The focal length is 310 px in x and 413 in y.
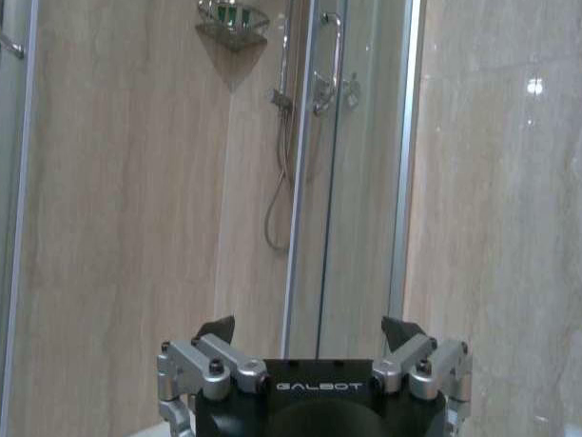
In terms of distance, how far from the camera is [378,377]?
0.13 meters

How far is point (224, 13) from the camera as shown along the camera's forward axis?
4.477 feet

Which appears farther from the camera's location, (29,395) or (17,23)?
(29,395)

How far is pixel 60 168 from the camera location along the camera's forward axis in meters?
1.01

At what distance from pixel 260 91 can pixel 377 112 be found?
588 millimetres

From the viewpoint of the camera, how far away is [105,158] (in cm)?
110.9

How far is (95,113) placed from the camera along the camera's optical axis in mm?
1079

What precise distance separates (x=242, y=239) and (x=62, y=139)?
0.70m

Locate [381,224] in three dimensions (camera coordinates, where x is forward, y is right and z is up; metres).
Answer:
(0.984, 0.289, -0.013)

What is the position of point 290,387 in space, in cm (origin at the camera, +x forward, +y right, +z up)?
(12.8, 0.0, -5.3)

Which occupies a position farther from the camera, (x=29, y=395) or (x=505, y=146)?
(x=29, y=395)

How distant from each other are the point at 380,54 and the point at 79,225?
1.10 meters

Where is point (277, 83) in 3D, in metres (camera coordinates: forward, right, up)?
(1.329, -0.059, 0.434)

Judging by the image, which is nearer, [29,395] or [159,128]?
[29,395]

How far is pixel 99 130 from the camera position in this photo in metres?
1.09

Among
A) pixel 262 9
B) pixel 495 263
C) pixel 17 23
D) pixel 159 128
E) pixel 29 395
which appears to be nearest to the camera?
pixel 17 23

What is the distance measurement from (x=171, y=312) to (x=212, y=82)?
797 mm

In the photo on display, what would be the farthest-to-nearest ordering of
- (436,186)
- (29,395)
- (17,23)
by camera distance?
(29,395), (436,186), (17,23)

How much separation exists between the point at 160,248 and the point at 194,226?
17.0cm

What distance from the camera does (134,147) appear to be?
3.891 ft

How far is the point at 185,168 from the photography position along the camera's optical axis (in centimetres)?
135.5

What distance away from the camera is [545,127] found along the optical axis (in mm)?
749

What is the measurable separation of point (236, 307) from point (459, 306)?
0.90 meters
